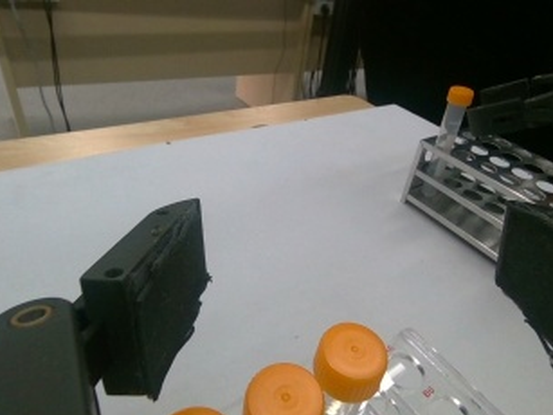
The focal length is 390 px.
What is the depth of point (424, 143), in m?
0.38
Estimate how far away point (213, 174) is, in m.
0.41
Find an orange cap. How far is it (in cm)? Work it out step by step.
Position in the image: (350, 358)
Edges: (338, 399), (361, 327)
Size in the image = √((361 - 338)² + (399 - 327)²) = 76 px
Actual size ≈ 2.1 cm
Depth = focal length · actual size / size in the image = 390 · 2.1 / 76 = 10.8 cm
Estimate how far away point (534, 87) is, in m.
0.33
